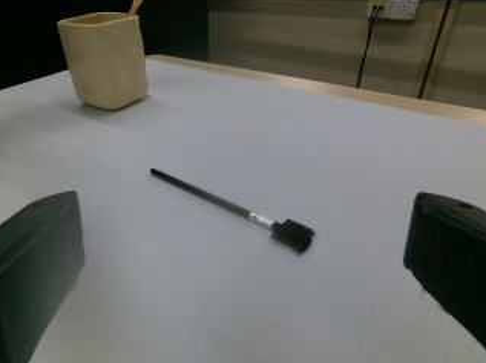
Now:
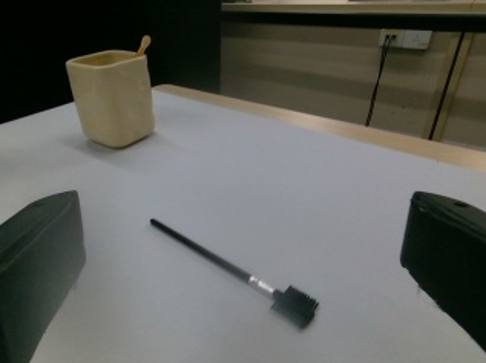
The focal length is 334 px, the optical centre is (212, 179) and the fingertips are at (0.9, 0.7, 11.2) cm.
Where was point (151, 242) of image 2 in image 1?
[151, 190]
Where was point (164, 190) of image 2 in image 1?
[162, 144]
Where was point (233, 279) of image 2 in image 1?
[233, 216]
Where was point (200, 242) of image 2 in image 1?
[199, 186]
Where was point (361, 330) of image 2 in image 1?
[354, 252]
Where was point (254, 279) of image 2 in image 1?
[254, 214]
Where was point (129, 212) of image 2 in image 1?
[127, 165]
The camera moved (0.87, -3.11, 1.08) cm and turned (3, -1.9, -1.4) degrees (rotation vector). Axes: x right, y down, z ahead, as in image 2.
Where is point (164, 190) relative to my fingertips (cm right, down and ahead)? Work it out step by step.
Same point in image 1: (162, 144)
Lens distortion: small
With the camera's turn undone = (162, 144) rotated by (-3, 1.9, 1.4) degrees = (174, 161)
Parallax in y = 161 − 190 = -29 px
Pixels from centre = 161 − 179 = -18 px
Depth = (focal length × move down − pixels from centre × move ahead) / parallax = (334 × (-3.11) − (-18) × 1.08) / (-29) = (-1038.74 − (-19.44)) / (-29) = -1019.3 / (-29) = 35.1 cm
Right of the camera = (x − centre x) × depth / focal length = (164 − 212) × 35.1 / 334 = -5.0 cm
Down from the camera = (y − centre y) × depth / focal length = (190 − 179) × 35.1 / 334 = 1.2 cm
Offset = (right, down, depth) − fingertips = (-5.0, 1.2, 35.1) − (0.9, 0.7, 11.2) = (-5.9, 0.5, 23.9) cm
Is that point where the fingertips would close? no
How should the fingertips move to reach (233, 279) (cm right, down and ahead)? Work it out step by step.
Same point in image 1: (233, 216)
Lens distortion: small
With the camera's turn undone = (233, 216) rotated by (-3, 1.9, 1.4) degrees = (243, 235)
Parallax in y = 235 − 279 = -44 px
Pixels from centre = 235 − 179 = 56 px
Depth = (focal length × move down − pixels from centre × move ahead) / parallax = (334 × (-3.11) − 56 × 1.08) / (-44) = (-1038.74 − 60.48) / (-44) = -1099.22 / (-44) = 25.0 cm
Right of the camera = (x − centre x) × depth / focal length = (233 − 212) × 25.0 / 334 = 1.6 cm
Down from the camera = (y − centre y) × depth / focal length = (279 − 179) × 25.0 / 334 = 7.5 cm
Offset = (right, down, depth) − fingertips = (1.6, 7.5, 25.0) − (0.9, 0.7, 11.2) = (0.7, 6.8, 13.8) cm
Is that point where the fingertips would close? no
